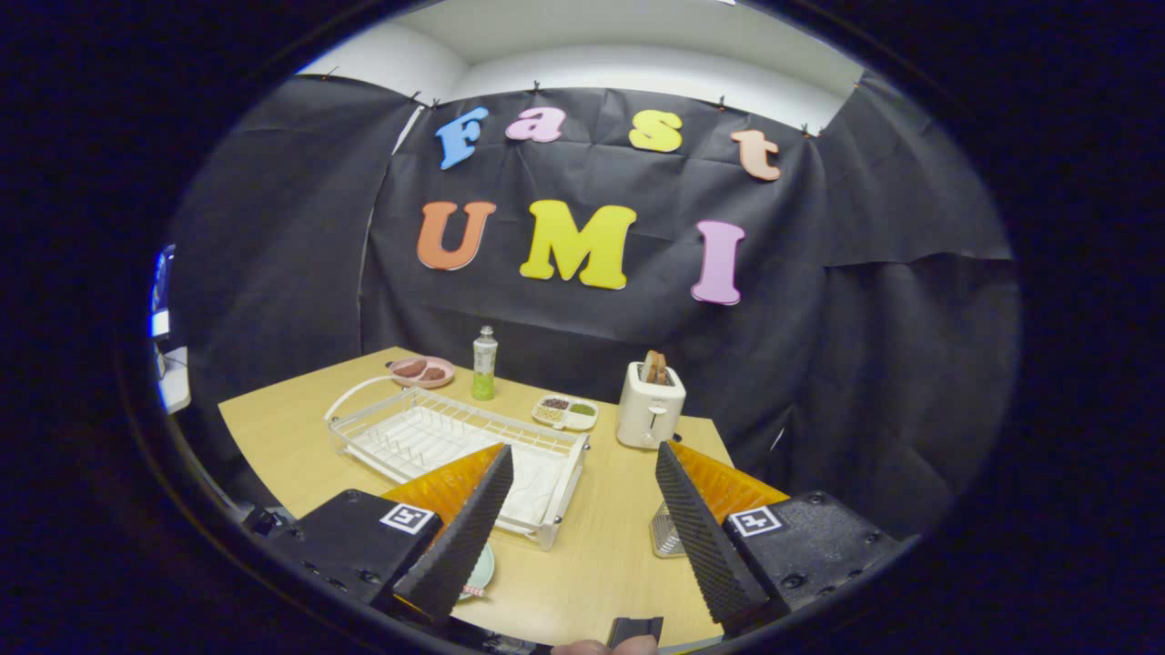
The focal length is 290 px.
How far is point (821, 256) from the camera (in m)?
0.75
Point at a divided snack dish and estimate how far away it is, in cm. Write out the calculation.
Pixel: (566, 412)
Endpoints: (535, 407), (596, 420)
Size in pixels = √((596 - 535)² + (420 - 407)²) = 62 px
Real size ≈ 15.6 cm
Distance = focal length × real size / size in pixels = 290 × 15.6 / 62 = 73.0 cm
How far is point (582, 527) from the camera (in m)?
0.34
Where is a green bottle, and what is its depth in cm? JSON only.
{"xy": [482, 367], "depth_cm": 68.7}
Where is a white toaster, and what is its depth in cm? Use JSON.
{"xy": [648, 408], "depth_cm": 58.2}
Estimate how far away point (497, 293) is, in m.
0.91
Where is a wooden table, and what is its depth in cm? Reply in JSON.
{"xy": [600, 545], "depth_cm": 30.1}
